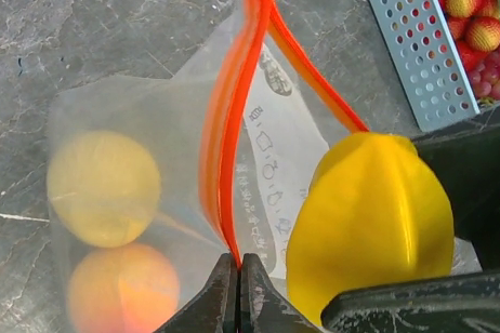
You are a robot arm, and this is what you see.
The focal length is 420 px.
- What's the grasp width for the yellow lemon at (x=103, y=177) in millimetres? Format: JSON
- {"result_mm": 92}
